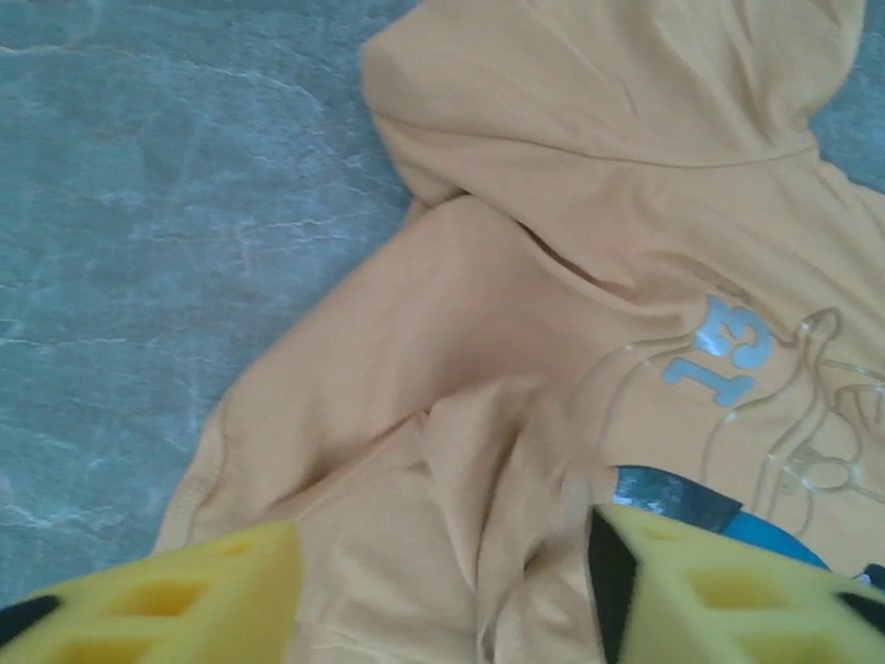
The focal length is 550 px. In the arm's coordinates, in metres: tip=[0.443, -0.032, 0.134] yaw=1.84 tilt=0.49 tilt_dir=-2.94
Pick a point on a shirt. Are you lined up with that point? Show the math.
Shirt: pixel (470, 417)
Spot straight below the gripper: (436, 442)
Error right in the picture ≈ 0.013 m
Error up in the picture ≈ 0.008 m
Picture right, in the arm's axes = (cos(yaw), sin(yaw)) = (cos(1.84), sin(1.84)) = (-0.266, 0.964)
Picture up, in the arm's axes = (-sin(yaw), cos(yaw)) = (-0.964, -0.266)
Move = error right · picture right + error up · picture up = 0.013 · (-0.266, 0.964) + 0.008 · (-0.964, -0.266) = (-0.011, 0.010) m
Target = tip + move = (0.443, -0.032) + (-0.011, 0.010) = (0.432, -0.022) m
Length of the move = √((-0.011)² + 0.010²) = 0.015 m
Lined up (within 0.02 m)? 0.015 < 0.02, so yes
